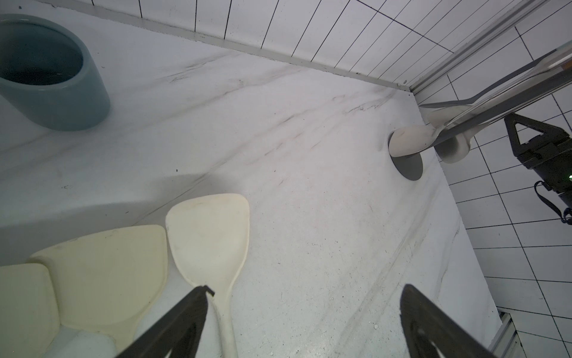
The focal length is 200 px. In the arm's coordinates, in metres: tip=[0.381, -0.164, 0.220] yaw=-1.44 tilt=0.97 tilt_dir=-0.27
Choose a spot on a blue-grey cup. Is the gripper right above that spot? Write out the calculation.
Blue-grey cup: pixel (58, 109)
Where the gripper would land: (220, 278)
Offset right in the image ≈ -0.171 m
Offset up in the image ≈ 0.139 m
Image right, in the arm's axes = (cos(yaw), sin(yaw)) = (cos(-1.44), sin(-1.44)) = (0.130, -0.991)
Image up, in the arm's axes = (-sin(yaw), cos(yaw)) = (0.991, 0.130)
Move = offset right × image right + offset up × image up = -0.171 × (0.130, -0.991) + 0.139 × (0.991, 0.130) = (0.116, 0.188) m
Target = tip + move = (0.381, -0.164) + (0.116, 0.188) = (0.497, 0.024) m
Length of the move = √(0.116² + 0.188²) = 0.221 m
Lined up (within 0.02 m)? 0.221 ≥ 0.02, so no
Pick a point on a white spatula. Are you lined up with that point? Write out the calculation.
White spatula: pixel (207, 223)
Where the gripper would land: (220, 278)
Offset right in the image ≈ -0.027 m
Offset up in the image ≈ 0.057 m
Image right, in the arm's axes = (cos(yaw), sin(yaw)) = (cos(-1.44), sin(-1.44)) = (0.130, -0.991)
Image up, in the arm's axes = (-sin(yaw), cos(yaw)) = (0.991, 0.130)
Move = offset right × image right + offset up × image up = -0.027 × (0.130, -0.991) + 0.057 × (0.991, 0.130) = (0.053, 0.034) m
Target = tip + move = (0.381, -0.164) + (0.053, 0.034) = (0.434, -0.130) m
Length of the move = √(0.053² + 0.034²) = 0.063 m
Lined up (within 0.02 m)? 0.063 ≥ 0.02, so no
